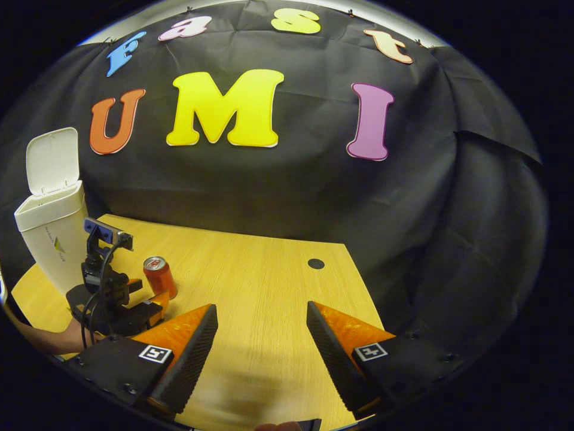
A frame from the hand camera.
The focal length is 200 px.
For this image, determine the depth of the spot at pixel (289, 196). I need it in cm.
60.6

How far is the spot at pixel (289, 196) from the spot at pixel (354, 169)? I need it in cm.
23.1

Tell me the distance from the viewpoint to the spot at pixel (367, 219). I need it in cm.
66.6

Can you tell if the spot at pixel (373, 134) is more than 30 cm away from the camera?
Yes.

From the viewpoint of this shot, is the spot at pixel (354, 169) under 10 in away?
No.

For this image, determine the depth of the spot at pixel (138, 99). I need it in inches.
15.3

